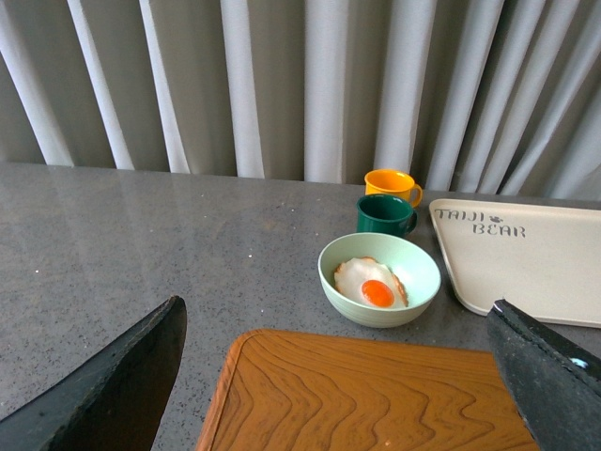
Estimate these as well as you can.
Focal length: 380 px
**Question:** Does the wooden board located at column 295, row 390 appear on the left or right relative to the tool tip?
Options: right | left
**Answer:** left

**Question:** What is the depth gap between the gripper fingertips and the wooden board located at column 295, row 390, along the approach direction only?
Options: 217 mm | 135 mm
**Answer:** 135 mm

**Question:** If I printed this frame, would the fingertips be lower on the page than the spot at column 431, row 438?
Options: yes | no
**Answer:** no

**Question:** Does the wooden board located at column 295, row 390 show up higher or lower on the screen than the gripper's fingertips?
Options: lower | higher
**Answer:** lower

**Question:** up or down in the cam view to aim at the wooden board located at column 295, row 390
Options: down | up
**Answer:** down

